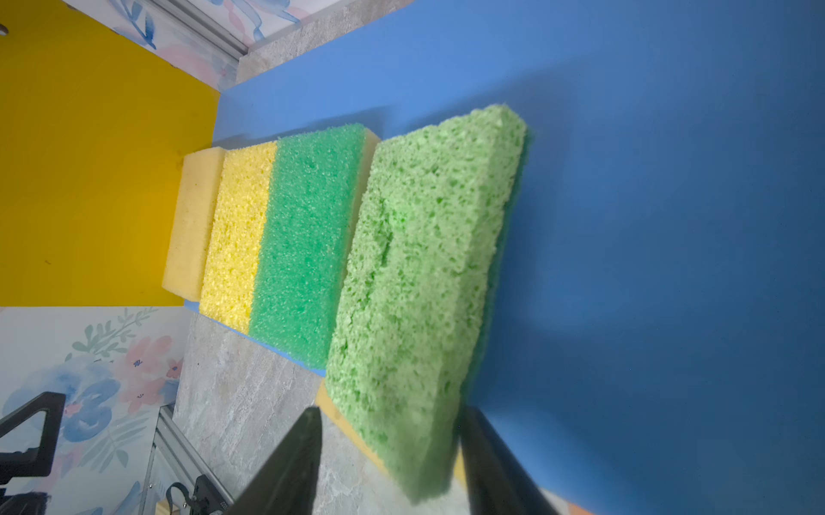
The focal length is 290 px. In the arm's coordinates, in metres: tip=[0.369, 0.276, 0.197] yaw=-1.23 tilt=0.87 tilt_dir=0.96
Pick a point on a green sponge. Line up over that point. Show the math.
Green sponge: pixel (410, 308)
Spot straight below the gripper: (387, 422)
Gap right in the picture ~ 0.005 m
Gap up in the picture ~ 0.034 m
Picture right, in the arm's axes = (cos(yaw), sin(yaw)) = (cos(-1.23), sin(-1.23)) = (0.334, -0.942)
Picture up, in the arm's axes = (-sin(yaw), cos(yaw)) = (0.942, 0.334)
Move = gap right * picture right + gap up * picture up = 0.005 * (0.334, -0.942) + 0.034 * (0.942, 0.334) = (0.034, 0.007) m
Goal = tip + move = (0.369, 0.276) + (0.034, 0.007) = (0.403, 0.283) m
Distance to move = sqrt(0.034**2 + 0.007**2) = 0.035 m
Lined up before moving (within 0.02 m)? 0.035 >= 0.02, so no
